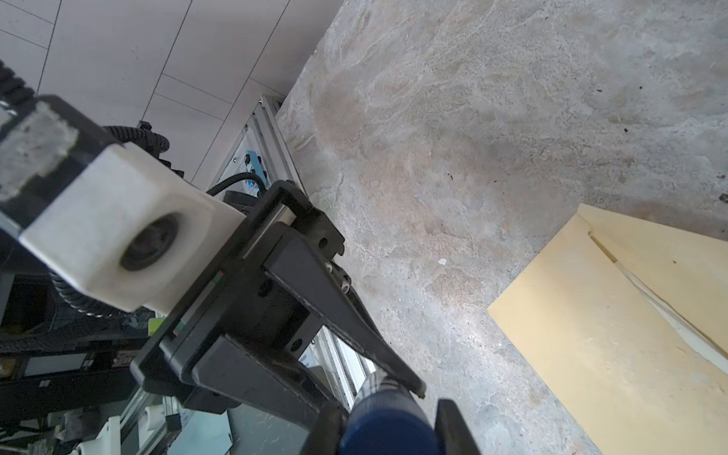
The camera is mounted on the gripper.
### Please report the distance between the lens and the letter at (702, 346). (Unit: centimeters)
The depth is 21.8 cm.

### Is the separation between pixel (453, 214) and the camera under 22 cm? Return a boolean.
false

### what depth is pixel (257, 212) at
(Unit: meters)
0.168 m.

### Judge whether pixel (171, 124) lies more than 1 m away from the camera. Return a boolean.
false

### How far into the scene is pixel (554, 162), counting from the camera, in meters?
Maybe 0.299 m.

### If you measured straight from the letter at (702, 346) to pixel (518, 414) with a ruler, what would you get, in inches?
Somewhere around 5.4 in.

